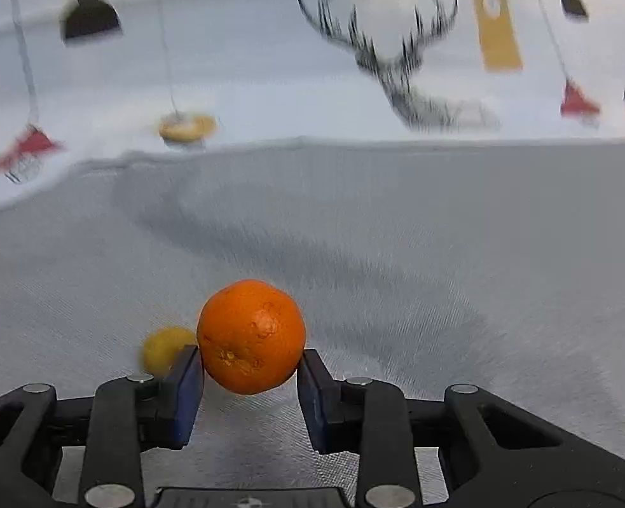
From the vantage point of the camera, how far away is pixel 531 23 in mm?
497

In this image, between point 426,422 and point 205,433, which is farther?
point 205,433

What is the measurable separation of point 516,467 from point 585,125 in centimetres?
54.3

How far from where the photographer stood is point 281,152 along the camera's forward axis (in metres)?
0.346

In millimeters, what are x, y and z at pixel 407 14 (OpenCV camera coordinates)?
(105, -248, 449)

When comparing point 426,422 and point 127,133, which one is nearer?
point 426,422

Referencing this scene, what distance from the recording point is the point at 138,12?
1.217 feet

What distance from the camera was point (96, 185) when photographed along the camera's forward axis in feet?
0.998

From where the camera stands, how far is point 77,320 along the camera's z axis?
0.730 feet

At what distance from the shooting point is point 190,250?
26.7cm

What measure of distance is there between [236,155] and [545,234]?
228 mm

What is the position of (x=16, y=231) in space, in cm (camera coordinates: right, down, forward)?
(-19.2, -1.4, 26.8)

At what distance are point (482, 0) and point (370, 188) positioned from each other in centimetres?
32.6

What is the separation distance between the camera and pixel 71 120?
14.63 inches

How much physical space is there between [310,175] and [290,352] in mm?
213

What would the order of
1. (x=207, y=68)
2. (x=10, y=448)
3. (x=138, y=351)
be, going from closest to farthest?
(x=10, y=448) < (x=138, y=351) < (x=207, y=68)

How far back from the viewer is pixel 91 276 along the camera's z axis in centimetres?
24.7

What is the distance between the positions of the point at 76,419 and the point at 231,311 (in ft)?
0.184

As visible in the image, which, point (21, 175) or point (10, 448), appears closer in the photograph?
point (10, 448)

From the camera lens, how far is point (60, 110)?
1.239 ft

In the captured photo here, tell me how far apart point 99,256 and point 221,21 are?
0.863 ft

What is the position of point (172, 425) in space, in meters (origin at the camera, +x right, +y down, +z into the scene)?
(-0.028, 0.036, 0.091)

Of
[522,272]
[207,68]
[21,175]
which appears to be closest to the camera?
[522,272]
